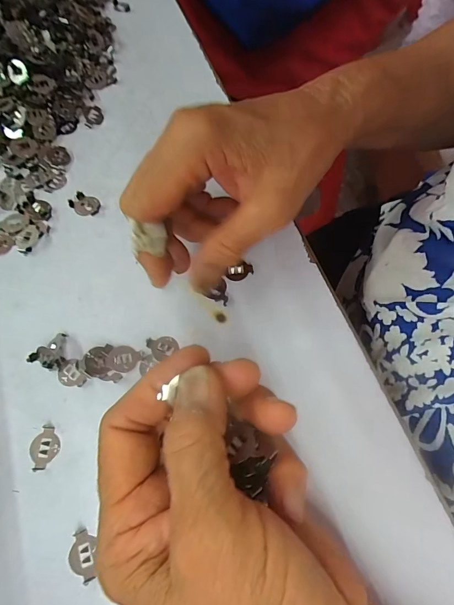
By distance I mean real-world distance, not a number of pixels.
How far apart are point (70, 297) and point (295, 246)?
154 mm

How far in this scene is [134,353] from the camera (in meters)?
0.226

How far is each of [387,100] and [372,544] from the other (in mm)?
239

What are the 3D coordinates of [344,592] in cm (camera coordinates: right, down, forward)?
(3.9, 9.7, 12.4)

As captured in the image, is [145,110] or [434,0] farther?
[434,0]

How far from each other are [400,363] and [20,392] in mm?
233

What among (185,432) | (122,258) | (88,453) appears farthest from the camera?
(122,258)

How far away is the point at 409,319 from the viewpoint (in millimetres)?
235

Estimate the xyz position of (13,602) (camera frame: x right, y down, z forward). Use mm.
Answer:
(-104, 146, 181)

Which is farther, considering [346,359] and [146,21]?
[146,21]

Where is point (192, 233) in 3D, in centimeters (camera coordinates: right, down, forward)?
(-2.2, -4.4, 23.5)

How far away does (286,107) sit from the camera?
0.184m

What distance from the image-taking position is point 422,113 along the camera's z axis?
0.243 meters

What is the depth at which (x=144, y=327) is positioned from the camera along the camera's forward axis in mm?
234

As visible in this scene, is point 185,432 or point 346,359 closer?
point 185,432

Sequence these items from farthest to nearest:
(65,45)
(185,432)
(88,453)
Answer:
(65,45) → (88,453) → (185,432)

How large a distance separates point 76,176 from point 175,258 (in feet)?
0.399

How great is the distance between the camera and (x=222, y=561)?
10.0cm

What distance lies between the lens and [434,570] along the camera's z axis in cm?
18.1

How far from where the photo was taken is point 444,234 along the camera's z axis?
0.225 m

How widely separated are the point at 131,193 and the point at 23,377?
0.416 ft

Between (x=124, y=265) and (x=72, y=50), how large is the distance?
21.9 cm

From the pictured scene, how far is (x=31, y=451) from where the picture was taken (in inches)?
8.06
